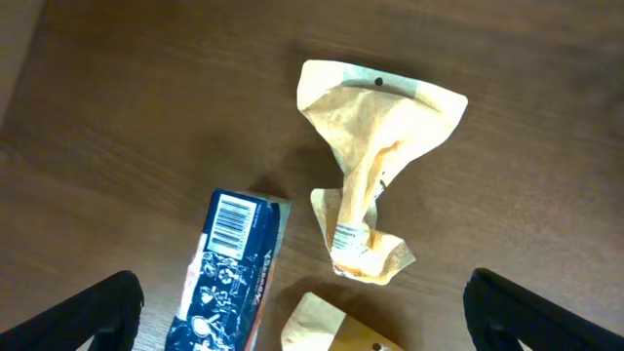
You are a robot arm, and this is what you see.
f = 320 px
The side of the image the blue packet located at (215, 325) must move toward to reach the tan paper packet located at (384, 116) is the right.
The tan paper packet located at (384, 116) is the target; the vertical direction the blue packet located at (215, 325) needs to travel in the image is up.
